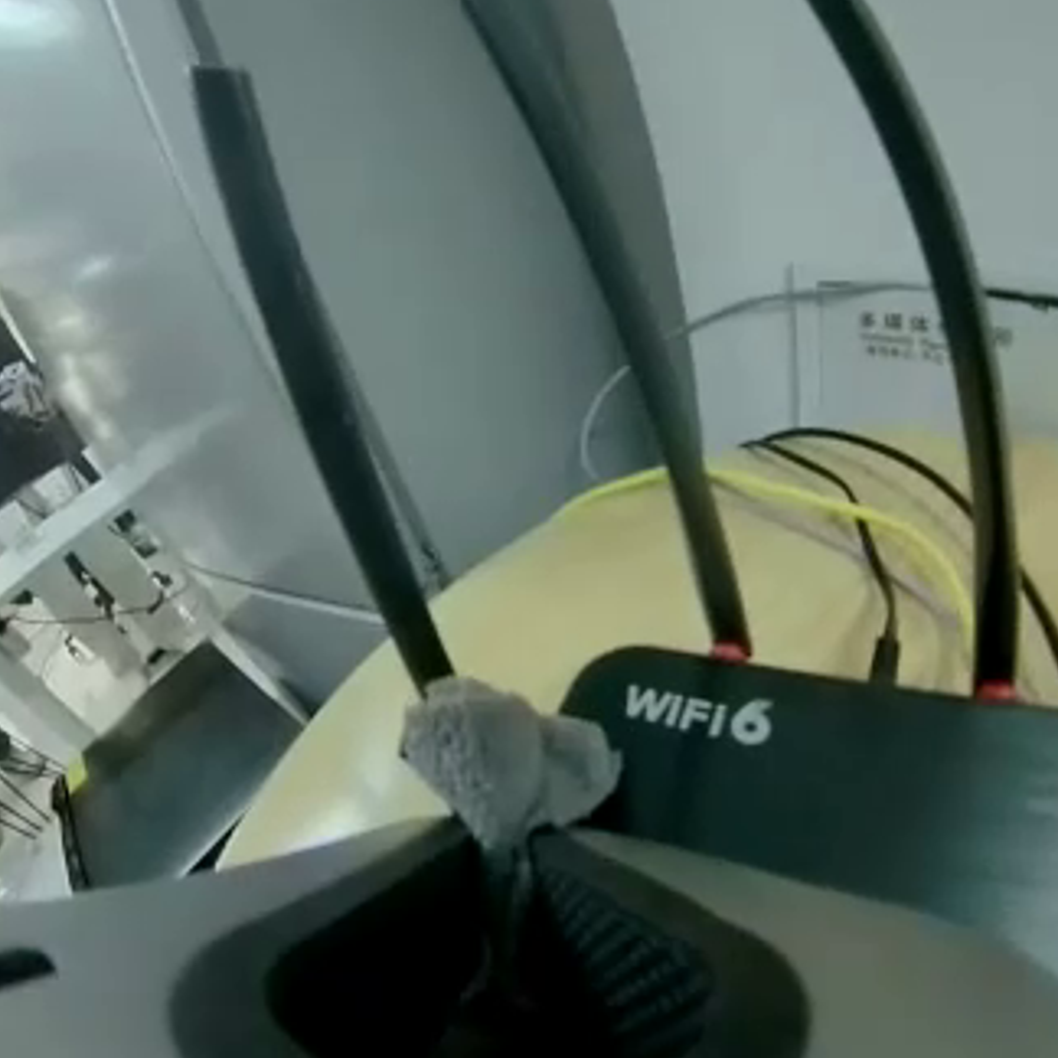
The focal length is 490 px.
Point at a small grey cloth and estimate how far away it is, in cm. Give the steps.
Location: (517, 769)
Endpoints: (449, 804), (546, 716)
Size in pixels = √((546 − 449)² + (804 − 716)²) = 131 px
Real size ≈ 2.8 cm
Depth = focal length × real size ÷ size in pixels = 490 × 2.8 ÷ 131 = 10.5 cm
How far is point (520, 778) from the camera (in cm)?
10.0
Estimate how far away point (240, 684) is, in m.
0.68
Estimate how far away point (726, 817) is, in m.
0.10
